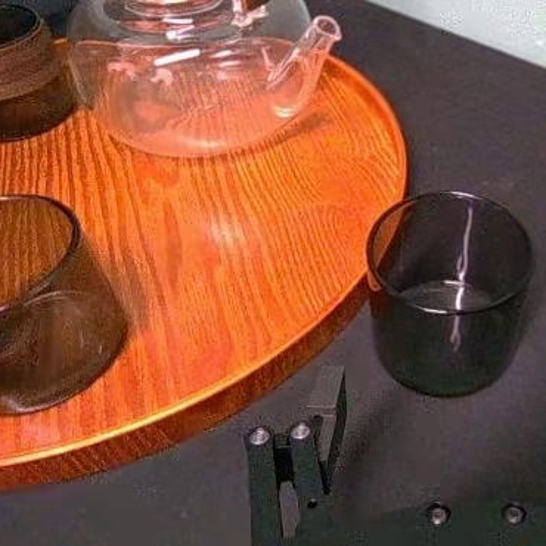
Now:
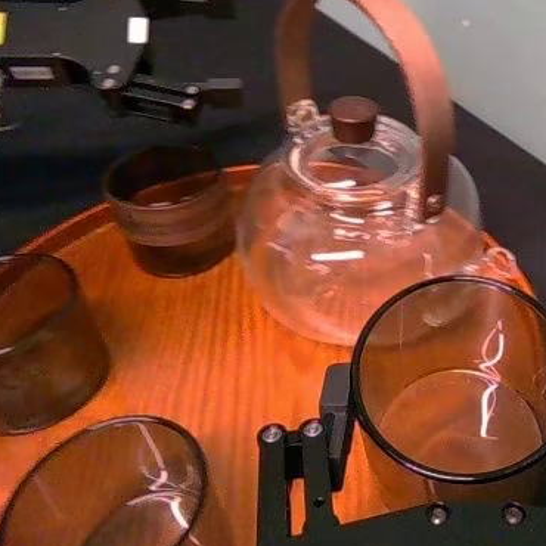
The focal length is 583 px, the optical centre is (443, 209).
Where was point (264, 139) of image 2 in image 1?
hidden
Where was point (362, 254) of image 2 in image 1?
[198, 52]
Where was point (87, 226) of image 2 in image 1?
out of view
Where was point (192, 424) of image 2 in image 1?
hidden
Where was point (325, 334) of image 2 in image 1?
[182, 146]
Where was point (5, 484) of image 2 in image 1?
out of view
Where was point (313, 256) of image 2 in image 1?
[151, 62]
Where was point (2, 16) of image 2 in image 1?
out of view
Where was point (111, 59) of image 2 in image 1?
out of view
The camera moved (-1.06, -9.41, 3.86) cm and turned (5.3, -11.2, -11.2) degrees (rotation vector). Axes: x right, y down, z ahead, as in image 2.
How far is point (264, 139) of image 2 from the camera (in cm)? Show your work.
Same point in image 1: hidden, so can't triangulate
Depth ~ 50.6 cm
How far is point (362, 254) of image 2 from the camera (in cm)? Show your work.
Same point in image 1: (198, 52)
Lens distortion: small
Without the rotation = (198, 52) rotated by (-5.3, 11.2, 11.2) degrees = (353, 85)
Shift in y = 85 - 254 = -169 px
Pixels from centre = 85 - 209 = -124 px
Depth = (focal length * move down - pixels from centre * move ahead) / shift = (583 * (-9.41) - (-124) * 3.86) / (-169) = (-5486.03 - (-478.64)) / (-169) = -5007.39 / (-169) = 29.6 cm
